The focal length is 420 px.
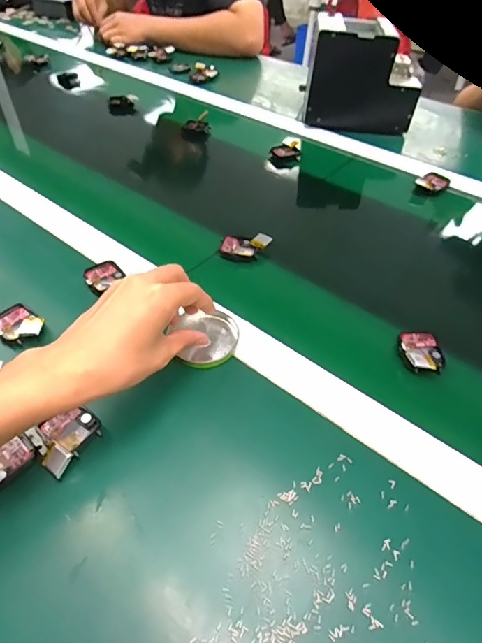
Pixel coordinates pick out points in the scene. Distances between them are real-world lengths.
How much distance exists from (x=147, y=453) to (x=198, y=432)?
4.3cm

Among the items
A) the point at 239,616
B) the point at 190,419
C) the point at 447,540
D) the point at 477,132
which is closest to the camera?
the point at 239,616

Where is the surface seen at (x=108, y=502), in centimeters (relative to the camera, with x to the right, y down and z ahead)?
(-9.5, 12.9, 30.2)

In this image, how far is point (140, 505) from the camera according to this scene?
0.991 ft

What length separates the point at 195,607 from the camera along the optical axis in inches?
10.25

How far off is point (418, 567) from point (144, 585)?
17.7 centimetres

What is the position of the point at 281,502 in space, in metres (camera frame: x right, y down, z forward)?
(0.029, 0.129, 0.301)

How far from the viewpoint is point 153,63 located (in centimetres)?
99.5

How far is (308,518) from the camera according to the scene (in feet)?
0.965

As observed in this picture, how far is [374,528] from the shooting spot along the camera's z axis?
0.953ft

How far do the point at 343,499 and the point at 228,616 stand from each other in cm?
10.7

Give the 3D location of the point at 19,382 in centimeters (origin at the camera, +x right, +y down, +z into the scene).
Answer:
(-14.0, 3.9, 26.7)

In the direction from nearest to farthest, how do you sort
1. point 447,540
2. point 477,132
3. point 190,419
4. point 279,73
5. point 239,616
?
point 239,616 < point 447,540 < point 190,419 < point 477,132 < point 279,73

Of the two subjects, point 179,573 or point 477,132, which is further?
point 477,132

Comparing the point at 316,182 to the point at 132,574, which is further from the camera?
the point at 316,182

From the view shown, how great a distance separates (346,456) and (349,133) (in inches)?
24.49

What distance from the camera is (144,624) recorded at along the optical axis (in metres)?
0.257

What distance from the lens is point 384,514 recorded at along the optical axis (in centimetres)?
29.7

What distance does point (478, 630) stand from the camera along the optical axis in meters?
0.254

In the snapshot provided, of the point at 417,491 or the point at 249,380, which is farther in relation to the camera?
the point at 249,380

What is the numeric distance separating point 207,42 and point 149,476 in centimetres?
106.3

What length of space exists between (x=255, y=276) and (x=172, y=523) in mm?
289

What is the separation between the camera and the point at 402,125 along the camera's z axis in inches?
28.80
